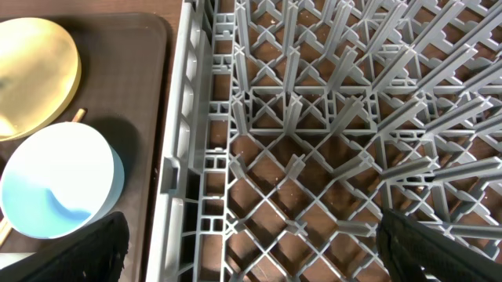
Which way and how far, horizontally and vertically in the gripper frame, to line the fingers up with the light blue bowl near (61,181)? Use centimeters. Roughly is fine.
left 22cm, down 10cm
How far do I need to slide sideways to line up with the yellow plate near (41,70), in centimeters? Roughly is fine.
left 29cm
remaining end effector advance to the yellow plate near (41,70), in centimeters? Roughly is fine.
around 28cm
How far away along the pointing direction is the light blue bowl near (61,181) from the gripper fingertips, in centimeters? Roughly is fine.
around 18cm
